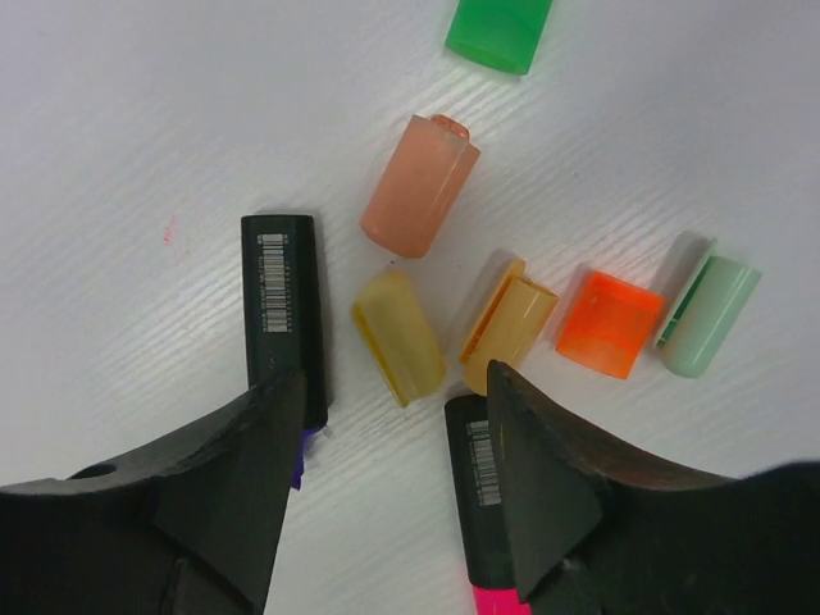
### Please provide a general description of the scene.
Several small plastic caps in colours such as green, orange, and yellow lie scattered on a pale surface. Two black marker-like objects rest among them, and the dark fingers of a gripper reach in from the bottom of the view.

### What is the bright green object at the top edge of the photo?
It appears to be a plastic cap, seen only in part.

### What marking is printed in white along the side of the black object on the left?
A barcode

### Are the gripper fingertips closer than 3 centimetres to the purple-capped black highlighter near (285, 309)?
No.

